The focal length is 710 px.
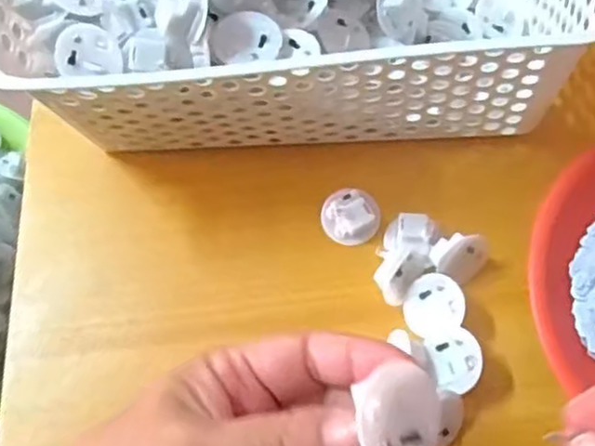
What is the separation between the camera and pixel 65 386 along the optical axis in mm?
381

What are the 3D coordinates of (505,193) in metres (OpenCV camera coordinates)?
(0.120, -0.017, 0.399)

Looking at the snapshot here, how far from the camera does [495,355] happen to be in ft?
1.20

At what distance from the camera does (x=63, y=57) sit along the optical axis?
1.096 ft

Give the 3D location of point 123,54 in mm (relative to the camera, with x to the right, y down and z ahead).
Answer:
(-80, -78, 329)

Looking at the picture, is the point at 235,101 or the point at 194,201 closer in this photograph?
the point at 235,101

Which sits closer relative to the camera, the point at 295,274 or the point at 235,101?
the point at 235,101

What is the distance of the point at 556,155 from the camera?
0.40 metres

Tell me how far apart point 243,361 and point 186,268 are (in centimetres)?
14.8

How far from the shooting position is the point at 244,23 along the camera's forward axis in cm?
34.1

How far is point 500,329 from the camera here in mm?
371

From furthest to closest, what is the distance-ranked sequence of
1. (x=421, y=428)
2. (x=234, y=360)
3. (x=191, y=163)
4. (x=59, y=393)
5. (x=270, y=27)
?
1. (x=191, y=163)
2. (x=59, y=393)
3. (x=270, y=27)
4. (x=234, y=360)
5. (x=421, y=428)

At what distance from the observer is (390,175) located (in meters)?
0.41

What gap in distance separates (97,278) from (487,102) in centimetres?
23.2

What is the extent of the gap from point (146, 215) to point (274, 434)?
0.705 ft

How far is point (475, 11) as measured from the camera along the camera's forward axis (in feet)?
1.38

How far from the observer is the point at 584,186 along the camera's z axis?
0.37 metres

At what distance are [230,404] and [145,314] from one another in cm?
15.3

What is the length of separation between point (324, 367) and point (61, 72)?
0.19 metres

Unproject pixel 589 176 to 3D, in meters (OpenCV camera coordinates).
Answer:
(0.159, -0.025, 0.373)

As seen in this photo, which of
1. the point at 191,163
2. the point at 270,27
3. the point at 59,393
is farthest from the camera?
the point at 191,163

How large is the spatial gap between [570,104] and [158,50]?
0.25 meters
